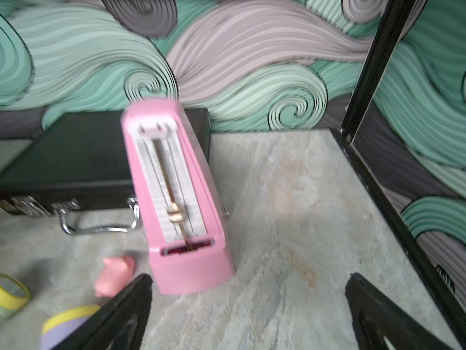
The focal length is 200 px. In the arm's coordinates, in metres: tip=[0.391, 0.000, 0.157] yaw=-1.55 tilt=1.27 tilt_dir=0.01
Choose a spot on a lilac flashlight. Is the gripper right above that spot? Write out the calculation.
Lilac flashlight: pixel (66, 324)
Spot straight below the gripper: (239, 343)
Gap right in the picture ≈ -0.168 m
Gap up in the picture ≈ 0.008 m
Picture right, in the arm's axes = (cos(yaw), sin(yaw)) = (cos(-1.55), sin(-1.55)) = (0.021, -1.000)
Picture up, in the arm's axes = (-sin(yaw), cos(yaw)) = (1.000, 0.021)
Move = gap right · picture right + gap up · picture up = -0.168 · (0.021, -1.000) + 0.008 · (1.000, 0.021) = (0.004, 0.168) m
Goal = tip + move = (0.391, 0.000) + (0.004, 0.168) = (0.395, 0.168) m
Distance to move = √(0.004² + 0.168²) = 0.168 m
Lined up (within 0.02 m)? 0.168 ≥ 0.02, so no
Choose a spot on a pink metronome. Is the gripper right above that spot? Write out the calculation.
Pink metronome: pixel (177, 197)
Spot straight below the gripper: (239, 343)
Gap right in the picture ≈ -0.063 m
Gap up in the picture ≈ 0.085 m
Picture right, in the arm's axes = (cos(yaw), sin(yaw)) = (cos(-1.55), sin(-1.55)) = (0.021, -1.000)
Picture up, in the arm's axes = (-sin(yaw), cos(yaw)) = (1.000, 0.021)
Move = gap right · picture right + gap up · picture up = -0.063 · (0.021, -1.000) + 0.085 · (1.000, 0.021) = (0.084, 0.065) m
Goal = tip + move = (0.391, 0.000) + (0.084, 0.065) = (0.475, 0.065) m
Distance to move = √(0.084² + 0.065²) = 0.106 m
Lined up (within 0.02 m)? 0.106 ≥ 0.02, so no
